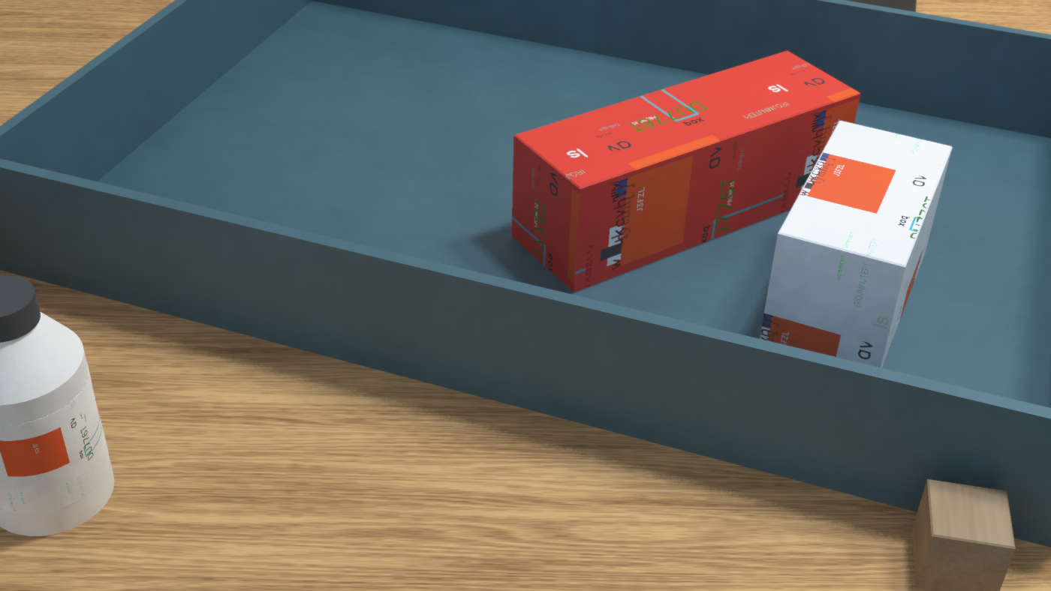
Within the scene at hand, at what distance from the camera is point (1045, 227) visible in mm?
814

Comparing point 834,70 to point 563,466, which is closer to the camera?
point 563,466

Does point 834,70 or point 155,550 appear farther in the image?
point 834,70

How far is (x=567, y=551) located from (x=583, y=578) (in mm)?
17

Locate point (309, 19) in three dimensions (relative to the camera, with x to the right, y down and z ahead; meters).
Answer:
(-0.170, -0.218, 1.024)

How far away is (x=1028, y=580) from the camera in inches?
23.19

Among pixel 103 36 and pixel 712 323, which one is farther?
pixel 103 36

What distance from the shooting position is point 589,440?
2.150 ft

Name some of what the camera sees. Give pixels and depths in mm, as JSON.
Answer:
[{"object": "box", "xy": [672, 166], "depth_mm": 737}]

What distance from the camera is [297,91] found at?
930 millimetres

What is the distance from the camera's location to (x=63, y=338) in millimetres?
568

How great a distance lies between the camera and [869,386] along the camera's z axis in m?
0.589

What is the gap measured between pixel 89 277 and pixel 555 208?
0.266 metres

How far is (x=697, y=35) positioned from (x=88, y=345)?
49.0 centimetres

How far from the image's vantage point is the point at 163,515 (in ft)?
1.995

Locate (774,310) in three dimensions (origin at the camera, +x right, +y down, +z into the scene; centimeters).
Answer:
(13.3, 0.8, 69.4)

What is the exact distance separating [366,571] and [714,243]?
31.9 centimetres

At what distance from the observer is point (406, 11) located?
1.025 meters
